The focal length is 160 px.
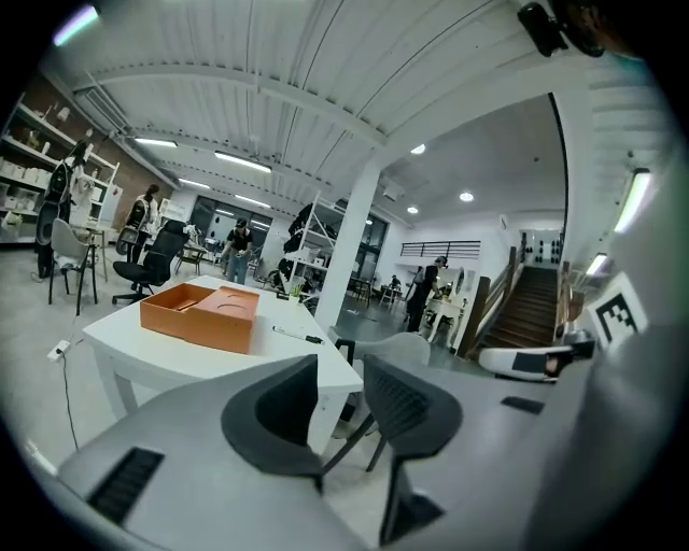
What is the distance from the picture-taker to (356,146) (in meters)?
2.143

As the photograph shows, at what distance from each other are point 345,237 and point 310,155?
1.933m

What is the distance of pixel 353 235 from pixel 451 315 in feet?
7.507

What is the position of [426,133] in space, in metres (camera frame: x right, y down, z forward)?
(0.880, -1.506, 1.283)

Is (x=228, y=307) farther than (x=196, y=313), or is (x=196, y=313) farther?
(x=228, y=307)

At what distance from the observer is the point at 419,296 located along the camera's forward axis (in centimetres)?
309.5

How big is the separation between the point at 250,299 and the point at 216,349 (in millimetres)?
207

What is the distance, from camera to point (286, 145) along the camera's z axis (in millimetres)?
2416

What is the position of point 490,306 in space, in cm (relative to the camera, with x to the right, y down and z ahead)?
(272.4, 55.7, 239.8)

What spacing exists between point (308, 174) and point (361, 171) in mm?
1550

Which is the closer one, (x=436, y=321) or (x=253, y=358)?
(x=253, y=358)

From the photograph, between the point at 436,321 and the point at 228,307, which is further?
the point at 436,321

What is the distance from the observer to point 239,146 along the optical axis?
8.203 feet

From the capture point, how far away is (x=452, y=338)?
2602 millimetres

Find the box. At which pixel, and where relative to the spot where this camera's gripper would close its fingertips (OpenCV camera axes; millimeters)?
(201, 315), offset (-298, 28, 157)

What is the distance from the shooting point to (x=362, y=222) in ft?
7.069

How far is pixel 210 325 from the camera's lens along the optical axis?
10.87 inches

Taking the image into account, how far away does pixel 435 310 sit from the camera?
114.05 inches
